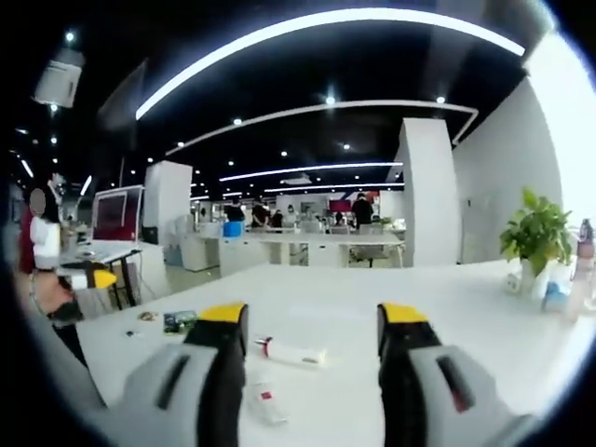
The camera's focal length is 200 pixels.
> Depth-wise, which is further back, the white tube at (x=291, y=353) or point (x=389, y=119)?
point (x=389, y=119)
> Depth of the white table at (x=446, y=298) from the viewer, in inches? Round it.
roughly 20 in
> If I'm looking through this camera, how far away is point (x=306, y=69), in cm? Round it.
roughly 181 cm
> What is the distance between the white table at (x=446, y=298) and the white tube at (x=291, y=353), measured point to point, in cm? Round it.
roughly 56 cm
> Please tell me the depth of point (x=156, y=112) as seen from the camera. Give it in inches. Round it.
roughly 89 in
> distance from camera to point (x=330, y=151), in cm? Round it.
roughly 424 cm
